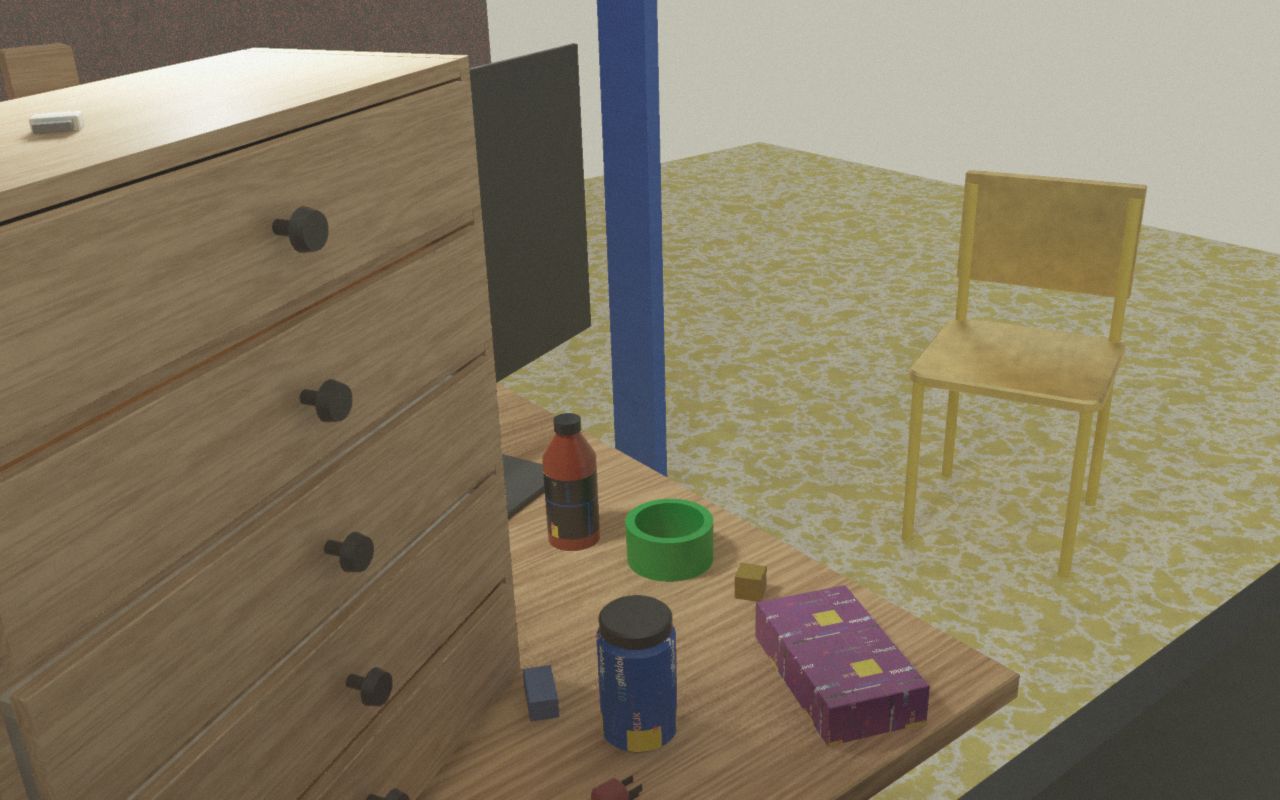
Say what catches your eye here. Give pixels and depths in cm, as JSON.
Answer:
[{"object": "bottle", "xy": [571, 487], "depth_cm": 128.5}, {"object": "plug", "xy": [56, 122], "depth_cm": 65.8}]

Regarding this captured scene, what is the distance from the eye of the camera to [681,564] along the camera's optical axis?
4.099ft

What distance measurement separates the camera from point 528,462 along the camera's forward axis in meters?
1.50

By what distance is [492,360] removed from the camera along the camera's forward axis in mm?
970

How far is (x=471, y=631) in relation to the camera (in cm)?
100.1

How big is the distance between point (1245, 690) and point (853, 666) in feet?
1.47

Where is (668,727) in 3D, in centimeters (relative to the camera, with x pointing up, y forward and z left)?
(-28.1, 101.2, -2.4)

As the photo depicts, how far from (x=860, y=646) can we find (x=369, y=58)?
0.66 meters

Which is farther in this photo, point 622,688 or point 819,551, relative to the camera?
point 819,551

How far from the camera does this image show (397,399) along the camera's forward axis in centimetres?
84.8

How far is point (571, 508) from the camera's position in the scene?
1.30 metres

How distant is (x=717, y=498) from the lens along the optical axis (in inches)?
125.51

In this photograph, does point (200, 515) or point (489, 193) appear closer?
point (200, 515)

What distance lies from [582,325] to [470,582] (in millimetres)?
665

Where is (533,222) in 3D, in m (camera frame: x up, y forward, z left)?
(0.219, 1.454, 0.131)

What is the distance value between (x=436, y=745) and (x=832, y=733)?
0.34 metres

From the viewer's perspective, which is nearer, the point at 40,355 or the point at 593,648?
the point at 40,355

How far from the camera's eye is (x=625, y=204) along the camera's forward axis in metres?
2.74
